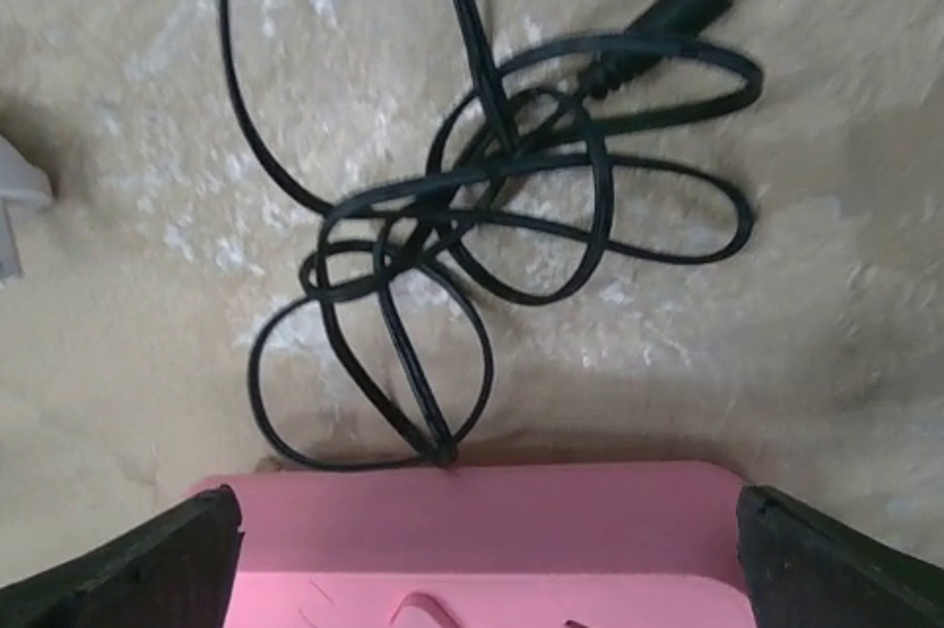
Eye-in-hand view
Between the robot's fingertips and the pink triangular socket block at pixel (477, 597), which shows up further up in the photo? the robot's fingertips
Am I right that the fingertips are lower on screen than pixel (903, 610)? no
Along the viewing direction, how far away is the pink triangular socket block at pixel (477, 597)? 16.1 cm
